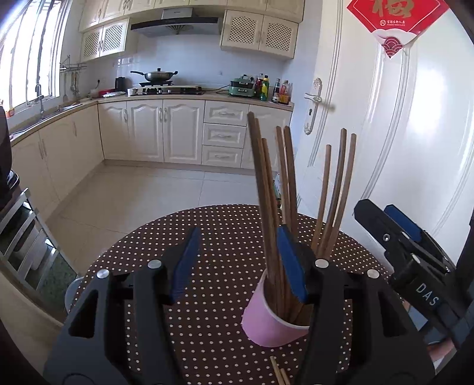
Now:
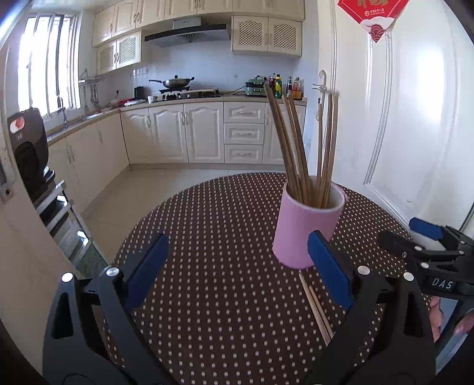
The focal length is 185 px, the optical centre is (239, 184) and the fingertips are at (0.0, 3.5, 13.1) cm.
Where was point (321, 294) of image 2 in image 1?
[293, 374]
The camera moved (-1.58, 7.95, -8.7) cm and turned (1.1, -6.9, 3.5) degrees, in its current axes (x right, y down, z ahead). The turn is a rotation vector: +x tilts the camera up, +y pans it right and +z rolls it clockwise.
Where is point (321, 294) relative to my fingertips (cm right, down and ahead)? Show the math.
Match in image 1: (293, 374)
Lens distortion: too large to triangulate
Estimated depth: about 19.5 cm
Right of the camera: about 10.9 cm
Down from the camera: about 14.8 cm
Offset = (right, down, depth) - fingertips = (10.9, 14.8, 19.5) - (0.0, 3.5, 13.1) = (10.9, 11.3, 6.4) cm
Between the fingers? no
